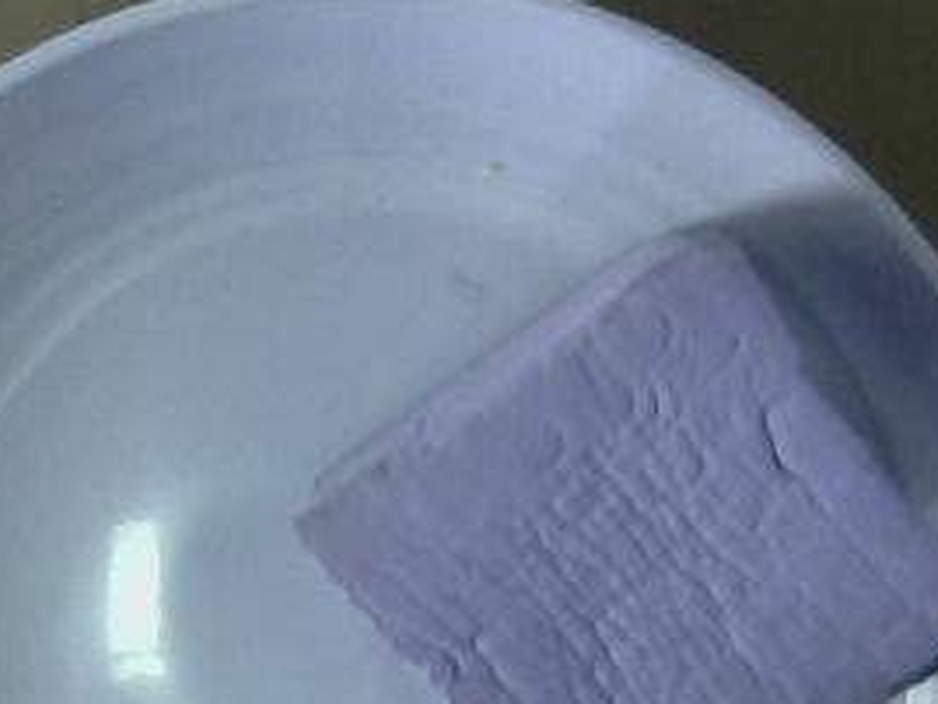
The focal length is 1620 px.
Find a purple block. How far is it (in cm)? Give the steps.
Position in the image: (645, 562)
Edge pixels: (451, 698), (838, 421)
Size in pixels = √((838 - 451)² + (698 - 421)²) = 476 px
Actual size ≈ 5.5 cm
Distance from the camera = focal length × actual size / size in pixels = 1620 × 5.5 / 476 = 18.7 cm
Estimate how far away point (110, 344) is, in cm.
23.8
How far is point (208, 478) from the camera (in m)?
0.244
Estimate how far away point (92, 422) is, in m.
0.241
